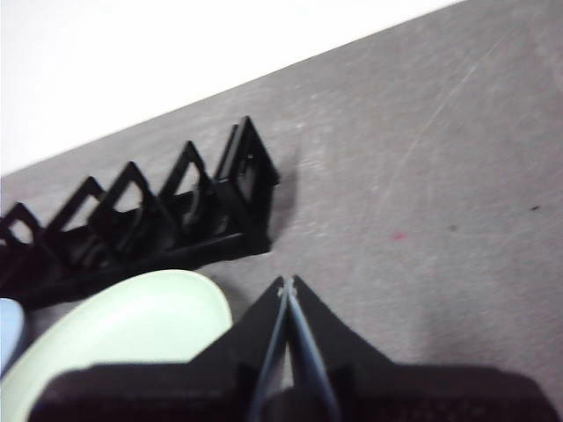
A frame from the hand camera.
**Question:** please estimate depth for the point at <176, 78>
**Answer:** 0.775 metres.

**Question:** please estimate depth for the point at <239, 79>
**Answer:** 0.767 metres.

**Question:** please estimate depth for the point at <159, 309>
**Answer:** 0.323 metres.

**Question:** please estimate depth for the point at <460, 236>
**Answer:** 0.269 metres.

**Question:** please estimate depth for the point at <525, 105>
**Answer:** 0.355 metres.

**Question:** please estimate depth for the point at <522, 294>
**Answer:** 0.222 metres.

